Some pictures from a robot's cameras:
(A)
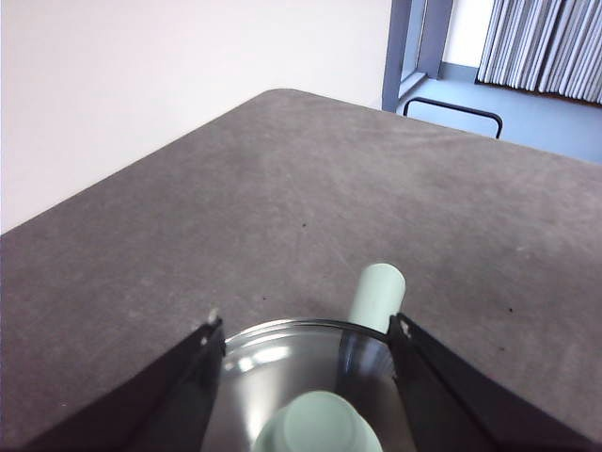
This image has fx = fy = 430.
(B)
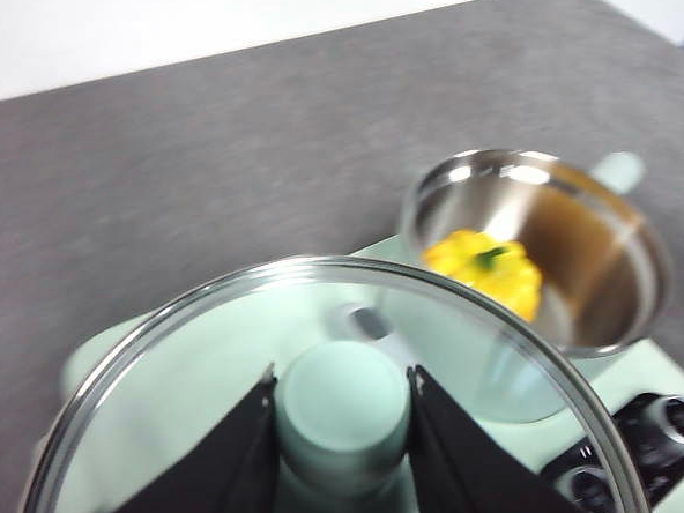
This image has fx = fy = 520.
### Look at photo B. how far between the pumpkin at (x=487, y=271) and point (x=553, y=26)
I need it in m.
It's about 0.626 m.

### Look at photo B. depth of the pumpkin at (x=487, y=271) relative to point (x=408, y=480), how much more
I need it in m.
Around 0.210 m deeper.

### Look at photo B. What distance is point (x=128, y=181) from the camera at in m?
Depth: 0.493 m.

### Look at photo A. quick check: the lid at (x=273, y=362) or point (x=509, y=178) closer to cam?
The lid at (x=273, y=362), by the look of it.

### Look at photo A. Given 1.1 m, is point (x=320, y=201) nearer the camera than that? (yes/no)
Yes.

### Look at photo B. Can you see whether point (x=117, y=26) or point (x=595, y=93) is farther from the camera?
Point (x=595, y=93) is farther.

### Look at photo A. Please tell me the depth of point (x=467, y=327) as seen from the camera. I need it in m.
The camera is 0.409 m from point (x=467, y=327).

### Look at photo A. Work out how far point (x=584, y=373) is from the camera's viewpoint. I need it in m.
0.374 m from the camera.

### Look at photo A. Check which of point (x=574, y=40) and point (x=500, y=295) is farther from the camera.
Point (x=574, y=40) is deeper.

